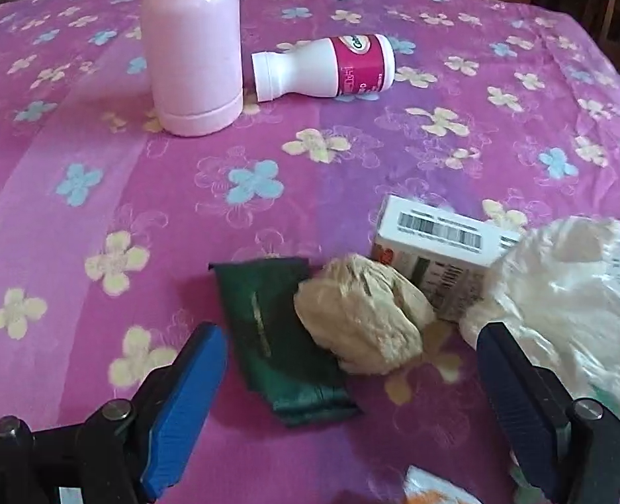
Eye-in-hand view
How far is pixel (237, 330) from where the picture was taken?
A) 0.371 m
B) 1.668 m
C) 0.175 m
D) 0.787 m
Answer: C)
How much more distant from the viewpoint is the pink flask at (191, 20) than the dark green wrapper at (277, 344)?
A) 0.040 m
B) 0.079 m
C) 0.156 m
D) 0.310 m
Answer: A)
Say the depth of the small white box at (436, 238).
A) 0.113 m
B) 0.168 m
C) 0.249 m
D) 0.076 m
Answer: B)
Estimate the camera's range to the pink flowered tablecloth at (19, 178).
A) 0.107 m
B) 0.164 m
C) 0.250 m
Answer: C)
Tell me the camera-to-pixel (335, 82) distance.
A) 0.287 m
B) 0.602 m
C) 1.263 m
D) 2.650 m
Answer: A)
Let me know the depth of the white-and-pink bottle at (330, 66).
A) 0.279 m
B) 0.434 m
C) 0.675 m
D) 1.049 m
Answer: A)
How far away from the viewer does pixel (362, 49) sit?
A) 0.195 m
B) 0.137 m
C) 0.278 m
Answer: C)
